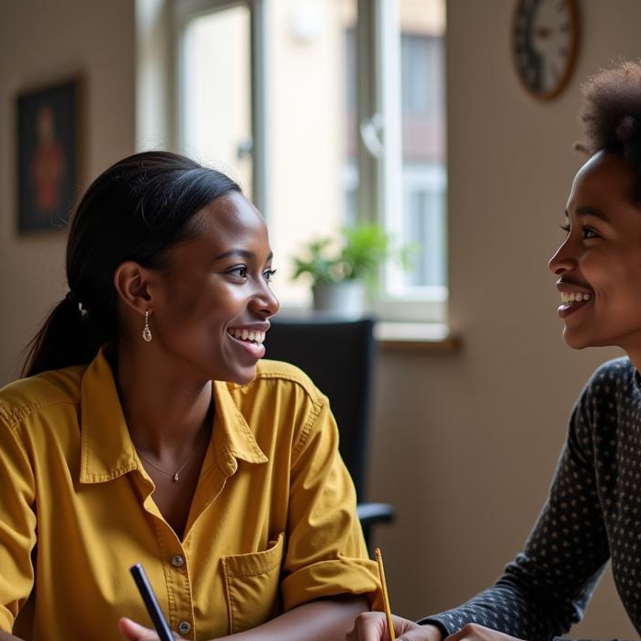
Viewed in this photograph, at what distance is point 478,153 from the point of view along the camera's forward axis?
3.44 m

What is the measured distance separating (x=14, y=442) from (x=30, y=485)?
6cm

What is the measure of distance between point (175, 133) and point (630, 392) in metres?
3.66

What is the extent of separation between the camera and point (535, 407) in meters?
3.25

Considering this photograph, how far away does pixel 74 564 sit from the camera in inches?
64.4

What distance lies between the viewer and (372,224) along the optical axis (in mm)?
4114

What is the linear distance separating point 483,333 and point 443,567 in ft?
2.17

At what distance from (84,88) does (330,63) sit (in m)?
1.29

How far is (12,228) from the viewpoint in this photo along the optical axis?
6.35 m

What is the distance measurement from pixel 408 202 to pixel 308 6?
0.95 metres

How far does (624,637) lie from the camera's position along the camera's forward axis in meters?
3.01

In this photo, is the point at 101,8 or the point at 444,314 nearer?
the point at 444,314

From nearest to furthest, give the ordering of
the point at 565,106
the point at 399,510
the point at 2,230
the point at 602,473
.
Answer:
the point at 602,473
the point at 565,106
the point at 399,510
the point at 2,230

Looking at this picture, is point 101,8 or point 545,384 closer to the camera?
point 545,384

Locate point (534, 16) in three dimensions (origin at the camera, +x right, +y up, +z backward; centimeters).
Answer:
(51, 73, -325)

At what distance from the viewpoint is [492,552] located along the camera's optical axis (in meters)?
3.41

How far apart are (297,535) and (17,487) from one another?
36cm

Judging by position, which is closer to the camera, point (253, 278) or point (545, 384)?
point (253, 278)

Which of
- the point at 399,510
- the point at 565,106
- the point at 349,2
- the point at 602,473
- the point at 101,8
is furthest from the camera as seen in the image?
the point at 101,8

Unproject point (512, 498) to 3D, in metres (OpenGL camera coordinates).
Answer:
(0.48, -0.44, -3.35)

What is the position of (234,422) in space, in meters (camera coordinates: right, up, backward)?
(-0.11, -0.13, -1.78)

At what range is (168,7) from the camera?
5169 mm

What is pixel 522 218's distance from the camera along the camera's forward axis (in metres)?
3.28
